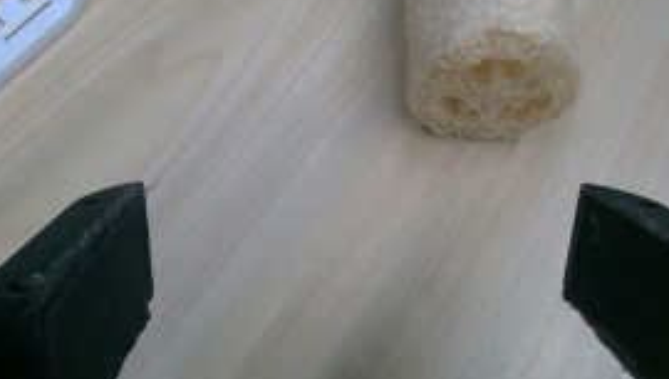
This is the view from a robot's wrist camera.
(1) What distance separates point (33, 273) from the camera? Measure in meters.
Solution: 0.065 meters.
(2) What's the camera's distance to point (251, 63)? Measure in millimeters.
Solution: 184 millimeters.
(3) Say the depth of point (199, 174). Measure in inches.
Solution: 6.4 inches.
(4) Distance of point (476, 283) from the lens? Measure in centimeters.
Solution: 15.4 centimeters.
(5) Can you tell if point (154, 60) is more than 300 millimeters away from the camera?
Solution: No.
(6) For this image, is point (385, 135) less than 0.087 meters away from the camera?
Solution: No.
